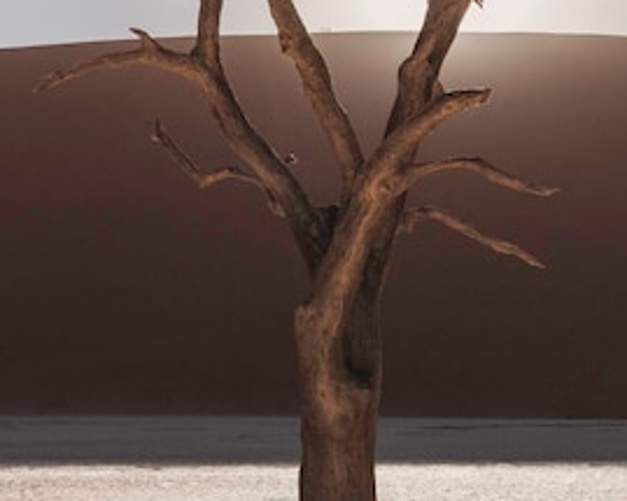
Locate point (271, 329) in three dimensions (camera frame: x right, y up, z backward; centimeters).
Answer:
(-103, -195, -5000)

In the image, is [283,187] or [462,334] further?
[462,334]

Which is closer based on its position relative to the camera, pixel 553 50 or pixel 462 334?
pixel 462 334

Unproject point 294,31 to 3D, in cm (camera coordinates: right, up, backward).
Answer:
(-8, 96, -892)

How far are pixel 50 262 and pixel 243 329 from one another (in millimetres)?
6485

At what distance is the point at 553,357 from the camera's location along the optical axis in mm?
48582

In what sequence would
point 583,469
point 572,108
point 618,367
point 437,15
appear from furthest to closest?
point 572,108 > point 618,367 > point 583,469 > point 437,15

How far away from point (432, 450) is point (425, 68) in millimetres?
20584

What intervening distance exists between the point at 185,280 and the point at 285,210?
43.6m

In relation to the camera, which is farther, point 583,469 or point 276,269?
point 276,269

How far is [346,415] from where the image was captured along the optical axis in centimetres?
854

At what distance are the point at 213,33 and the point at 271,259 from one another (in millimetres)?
44370

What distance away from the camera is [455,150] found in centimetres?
5871

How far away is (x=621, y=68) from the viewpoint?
6663 centimetres

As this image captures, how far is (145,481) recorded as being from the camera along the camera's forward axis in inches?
837

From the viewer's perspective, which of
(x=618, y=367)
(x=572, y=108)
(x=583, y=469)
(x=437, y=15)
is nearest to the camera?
(x=437, y=15)

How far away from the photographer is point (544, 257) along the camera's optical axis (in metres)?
53.2

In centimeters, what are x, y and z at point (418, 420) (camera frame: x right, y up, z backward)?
(220, -358, -4314)

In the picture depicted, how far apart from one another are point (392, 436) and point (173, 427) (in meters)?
5.85

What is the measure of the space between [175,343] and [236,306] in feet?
7.26

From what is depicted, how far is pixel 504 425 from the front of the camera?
40.5 m

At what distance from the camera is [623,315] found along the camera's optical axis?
50.2m

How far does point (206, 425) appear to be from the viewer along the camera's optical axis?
130 feet
